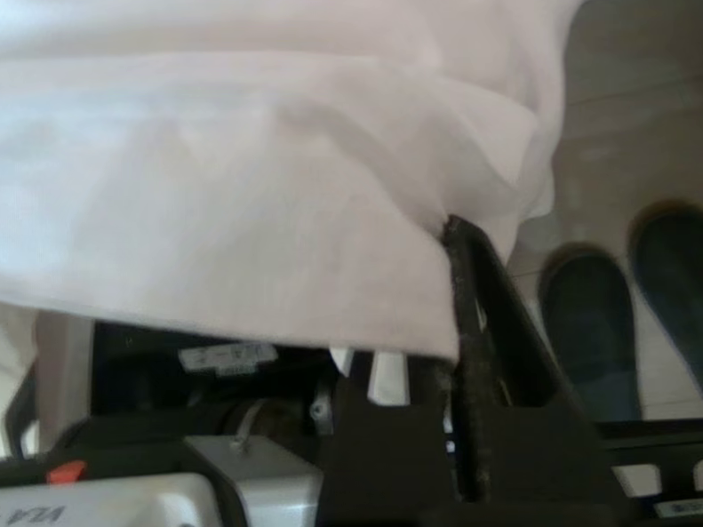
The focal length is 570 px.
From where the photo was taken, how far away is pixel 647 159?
731 millimetres

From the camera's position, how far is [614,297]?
0.74 m

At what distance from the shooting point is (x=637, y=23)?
69.1 cm

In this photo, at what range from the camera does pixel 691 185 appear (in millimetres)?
727

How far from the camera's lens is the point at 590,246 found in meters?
0.77

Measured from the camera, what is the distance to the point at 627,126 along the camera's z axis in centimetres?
72.7

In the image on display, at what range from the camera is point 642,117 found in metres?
0.72

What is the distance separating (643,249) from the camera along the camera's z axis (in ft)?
2.42

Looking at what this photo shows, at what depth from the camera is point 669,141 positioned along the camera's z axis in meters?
0.72
